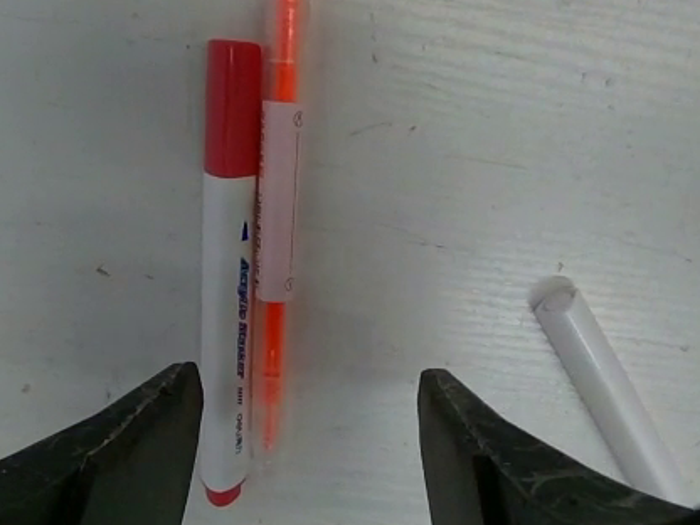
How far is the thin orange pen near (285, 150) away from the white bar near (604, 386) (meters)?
~0.107 m
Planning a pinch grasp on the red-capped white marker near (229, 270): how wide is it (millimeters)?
~13 mm
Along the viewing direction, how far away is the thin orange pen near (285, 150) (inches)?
~6.1 in
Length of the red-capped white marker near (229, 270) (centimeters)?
~12.3 cm
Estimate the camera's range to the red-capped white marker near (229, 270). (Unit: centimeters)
~16.7 cm
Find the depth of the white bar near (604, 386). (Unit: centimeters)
~18.1 cm
